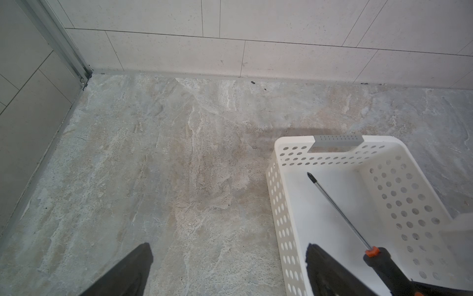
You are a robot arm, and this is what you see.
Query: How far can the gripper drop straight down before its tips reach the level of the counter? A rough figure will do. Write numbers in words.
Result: one hundred sixty-seven millimetres
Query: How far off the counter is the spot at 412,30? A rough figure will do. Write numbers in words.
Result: one hundred thirteen millimetres
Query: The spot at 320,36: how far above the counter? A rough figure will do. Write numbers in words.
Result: eighty-nine millimetres
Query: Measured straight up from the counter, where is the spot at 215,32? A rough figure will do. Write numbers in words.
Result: eighty-one millimetres
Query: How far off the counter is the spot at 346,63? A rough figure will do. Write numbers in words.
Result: thirty-four millimetres
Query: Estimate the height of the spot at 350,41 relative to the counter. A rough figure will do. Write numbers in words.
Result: eighty-three millimetres
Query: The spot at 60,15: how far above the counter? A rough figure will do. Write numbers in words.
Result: eighty-eight millimetres
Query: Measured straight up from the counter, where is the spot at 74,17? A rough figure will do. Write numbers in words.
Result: eighty-seven millimetres
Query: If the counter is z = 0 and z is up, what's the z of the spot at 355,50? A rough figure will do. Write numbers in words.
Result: sixty-five millimetres
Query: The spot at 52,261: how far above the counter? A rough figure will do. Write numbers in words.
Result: zero millimetres
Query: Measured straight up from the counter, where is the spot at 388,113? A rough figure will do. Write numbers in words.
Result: zero millimetres
